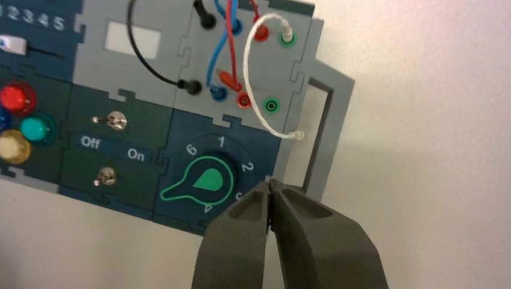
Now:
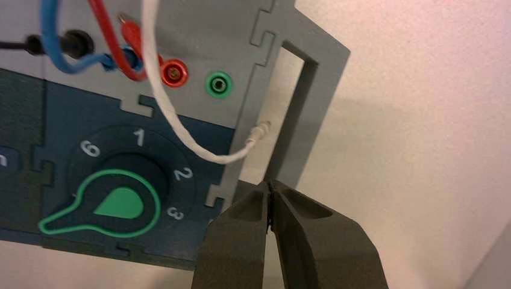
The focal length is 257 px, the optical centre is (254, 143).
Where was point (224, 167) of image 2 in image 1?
[275, 162]
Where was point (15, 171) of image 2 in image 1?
[147, 164]
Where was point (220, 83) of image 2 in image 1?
[272, 104]
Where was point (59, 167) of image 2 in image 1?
[171, 162]
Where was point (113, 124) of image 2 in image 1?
[206, 133]
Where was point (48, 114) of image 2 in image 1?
[171, 128]
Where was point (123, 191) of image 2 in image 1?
[213, 171]
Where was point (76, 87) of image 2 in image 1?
[188, 111]
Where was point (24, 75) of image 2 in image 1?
[163, 106]
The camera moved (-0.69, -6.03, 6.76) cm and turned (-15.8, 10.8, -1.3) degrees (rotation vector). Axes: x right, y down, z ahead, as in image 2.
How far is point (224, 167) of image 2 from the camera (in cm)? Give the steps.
In image 1: (275, 162)
Lens distortion: small
Corrected for the turn = (275, 162) rotated by (15.8, -10.8, 1.3) degrees = (226, 90)
Shift in y = 90 - 167 = -77 px
Pixels from centre = 90 - 143 = -53 px
Depth = (focal length · move down - pixels from centre · move ahead) / shift = (257 · (-6.03) - (-53) · 6.76) / (-77) = (-1549.71 - (-358.28)) / (-77) = -1191.43 / (-77) = 15.5 cm
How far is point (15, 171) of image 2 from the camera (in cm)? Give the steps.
In image 1: (147, 164)
Lens distortion: small
Corrected for the turn = (147, 164) rotated by (15.8, -10.8, 1.3) degrees = (82, 87)
Shift in y = 87 - 171 = -84 px
Pixels from centre = 87 - 143 = -56 px
Depth = (focal length · move down - pixels from centre · move ahead) / shift = (257 · (-6.03) - (-56) · 6.76) / (-84) = (-1549.71 - (-378.56)) / (-84) = -1171.15 / (-84) = 13.9 cm
